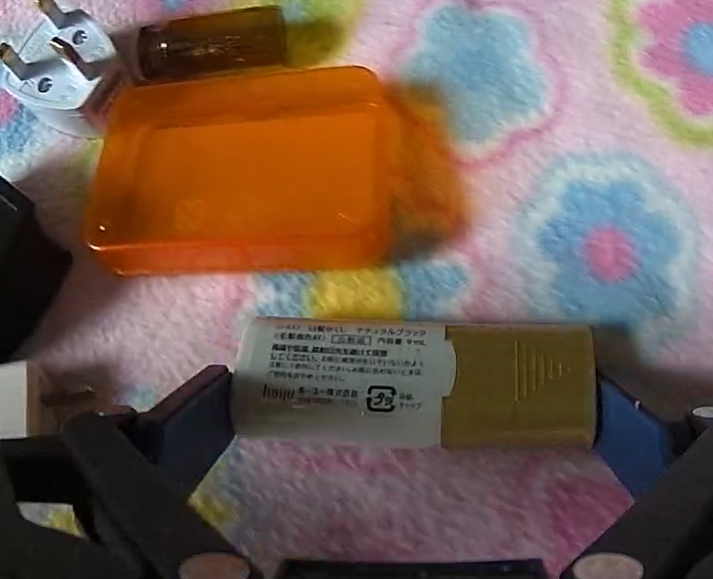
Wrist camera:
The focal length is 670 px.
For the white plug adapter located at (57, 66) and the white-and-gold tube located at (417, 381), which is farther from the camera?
white plug adapter
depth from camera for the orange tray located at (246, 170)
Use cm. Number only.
18.5
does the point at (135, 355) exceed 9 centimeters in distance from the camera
yes
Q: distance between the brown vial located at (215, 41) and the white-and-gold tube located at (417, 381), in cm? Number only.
13.4
